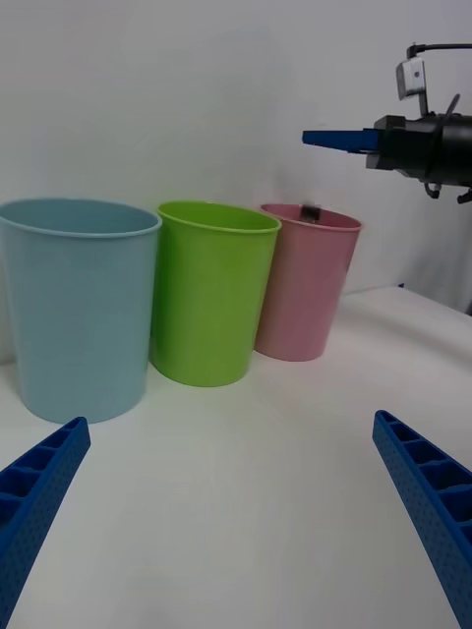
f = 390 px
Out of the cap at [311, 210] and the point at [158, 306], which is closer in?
point at [158, 306]
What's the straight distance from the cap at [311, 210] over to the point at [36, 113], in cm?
40
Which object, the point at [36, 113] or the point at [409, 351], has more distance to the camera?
point at [409, 351]
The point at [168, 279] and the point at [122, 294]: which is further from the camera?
point at [168, 279]
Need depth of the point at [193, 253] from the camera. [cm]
46
